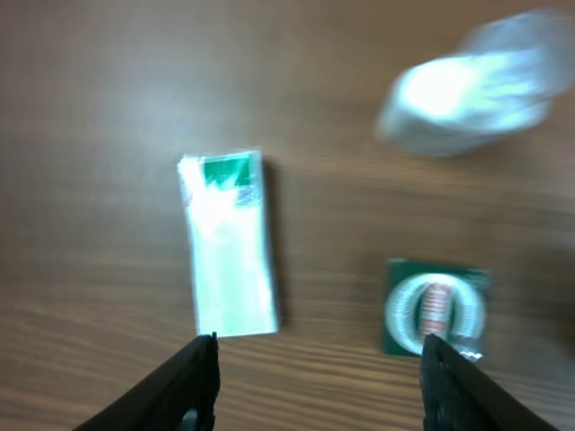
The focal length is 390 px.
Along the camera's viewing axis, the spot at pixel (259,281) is 264mm out.
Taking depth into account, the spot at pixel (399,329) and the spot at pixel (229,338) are 123mm apart.
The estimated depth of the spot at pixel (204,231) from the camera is 271mm.
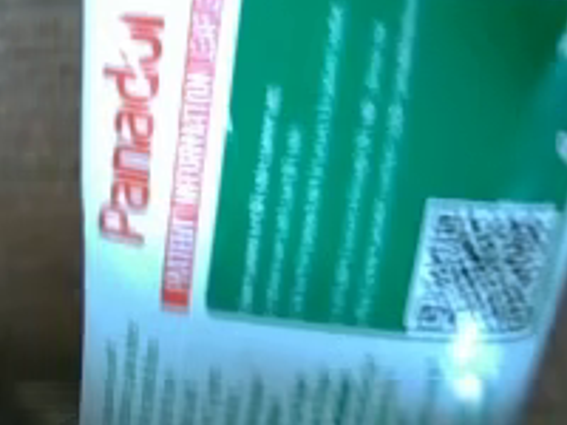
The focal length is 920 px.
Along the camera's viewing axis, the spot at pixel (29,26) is 111mm out.
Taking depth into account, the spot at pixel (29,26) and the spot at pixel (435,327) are 60mm apart.
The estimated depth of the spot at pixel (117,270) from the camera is 96mm.
